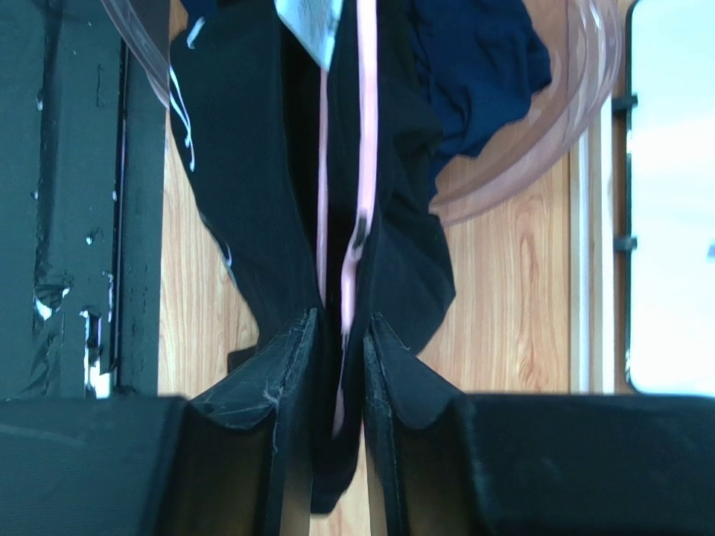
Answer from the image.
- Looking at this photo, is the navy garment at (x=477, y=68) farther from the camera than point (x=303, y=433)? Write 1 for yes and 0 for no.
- 1
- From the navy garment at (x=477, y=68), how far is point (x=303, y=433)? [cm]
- roughly 43.3 centimeters
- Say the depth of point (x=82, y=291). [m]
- roughly 0.403 meters
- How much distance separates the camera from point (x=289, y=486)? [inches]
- roughly 2.9 inches
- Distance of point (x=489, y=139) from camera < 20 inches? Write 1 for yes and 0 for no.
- 1
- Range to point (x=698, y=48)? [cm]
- roughly 48.0 centimeters
